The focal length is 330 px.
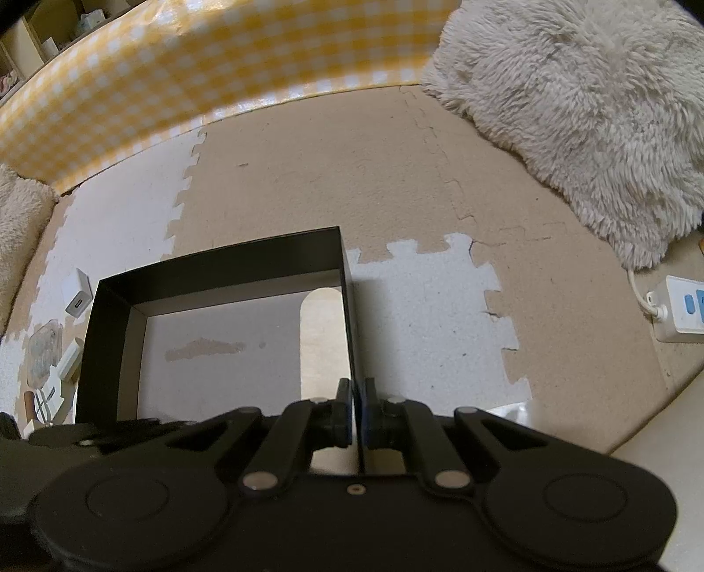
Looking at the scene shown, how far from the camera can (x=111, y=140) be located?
36.4 centimetres

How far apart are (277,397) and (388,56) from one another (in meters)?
0.430

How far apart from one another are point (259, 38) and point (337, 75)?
126 millimetres

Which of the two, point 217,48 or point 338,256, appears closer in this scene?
point 338,256

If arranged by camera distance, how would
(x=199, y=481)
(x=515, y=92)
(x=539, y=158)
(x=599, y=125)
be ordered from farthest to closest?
1. (x=539, y=158)
2. (x=515, y=92)
3. (x=599, y=125)
4. (x=199, y=481)

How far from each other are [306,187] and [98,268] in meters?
0.273

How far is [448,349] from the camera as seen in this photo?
221 millimetres

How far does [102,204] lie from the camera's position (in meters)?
0.358

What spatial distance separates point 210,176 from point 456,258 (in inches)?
11.34

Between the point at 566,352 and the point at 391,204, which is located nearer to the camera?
the point at 566,352

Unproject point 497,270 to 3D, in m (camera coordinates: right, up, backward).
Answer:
(0.109, 0.027, -0.243)

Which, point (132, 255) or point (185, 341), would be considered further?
point (132, 255)

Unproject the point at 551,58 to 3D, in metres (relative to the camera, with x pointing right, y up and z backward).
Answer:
(0.162, 0.208, -0.180)

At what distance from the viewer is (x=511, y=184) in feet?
0.925

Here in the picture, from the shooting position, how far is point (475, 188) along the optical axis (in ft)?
0.928

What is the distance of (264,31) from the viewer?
0.904ft

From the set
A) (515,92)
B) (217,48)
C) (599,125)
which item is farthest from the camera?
(217,48)

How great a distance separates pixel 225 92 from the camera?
0.359m

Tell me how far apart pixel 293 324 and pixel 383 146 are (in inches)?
8.42

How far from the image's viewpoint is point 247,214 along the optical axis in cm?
29.7

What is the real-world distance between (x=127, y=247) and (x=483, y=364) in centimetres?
38.2

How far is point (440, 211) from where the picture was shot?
27.4 cm

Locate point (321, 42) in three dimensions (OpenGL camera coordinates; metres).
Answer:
(-0.048, 0.329, -0.310)
